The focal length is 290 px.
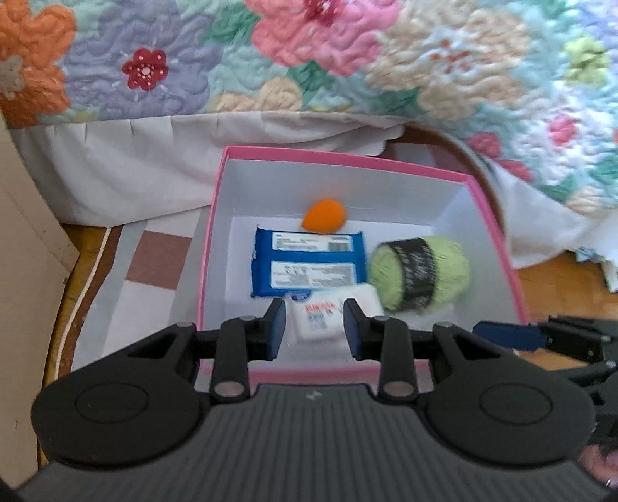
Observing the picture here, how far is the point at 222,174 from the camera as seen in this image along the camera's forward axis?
0.245 metres

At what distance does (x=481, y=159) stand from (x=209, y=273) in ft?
1.056

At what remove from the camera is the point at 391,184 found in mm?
309

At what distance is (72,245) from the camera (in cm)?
25.1

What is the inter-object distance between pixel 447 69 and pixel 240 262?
0.946ft

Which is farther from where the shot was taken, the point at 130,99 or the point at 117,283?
the point at 117,283

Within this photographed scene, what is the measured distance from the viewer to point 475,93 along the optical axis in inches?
8.80

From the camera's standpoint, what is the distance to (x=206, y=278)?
187mm

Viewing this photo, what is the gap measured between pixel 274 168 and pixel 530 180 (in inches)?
12.17

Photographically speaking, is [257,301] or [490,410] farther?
[257,301]

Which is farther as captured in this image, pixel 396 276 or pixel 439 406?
pixel 396 276

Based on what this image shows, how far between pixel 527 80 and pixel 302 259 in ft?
0.986

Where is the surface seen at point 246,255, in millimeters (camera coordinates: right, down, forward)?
(-71, 16, 310)

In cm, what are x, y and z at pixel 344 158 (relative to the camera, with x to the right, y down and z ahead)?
(3.3, -8.1, 27.8)

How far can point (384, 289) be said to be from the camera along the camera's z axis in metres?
0.268

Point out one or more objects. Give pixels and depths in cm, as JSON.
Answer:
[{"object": "white tissue pack", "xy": [328, 312], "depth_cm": 23.8}, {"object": "pink box", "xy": [496, 232], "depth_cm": 26.1}, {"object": "green yarn ball", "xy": [421, 273], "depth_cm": 26.0}, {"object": "floral quilt", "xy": [309, 50], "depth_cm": 25.2}, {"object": "patterned rug", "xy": [147, 278], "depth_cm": 27.4}, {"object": "orange sponge", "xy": [323, 215], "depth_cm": 31.0}]

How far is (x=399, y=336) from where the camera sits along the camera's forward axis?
0.086 meters

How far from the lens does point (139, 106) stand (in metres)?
0.228
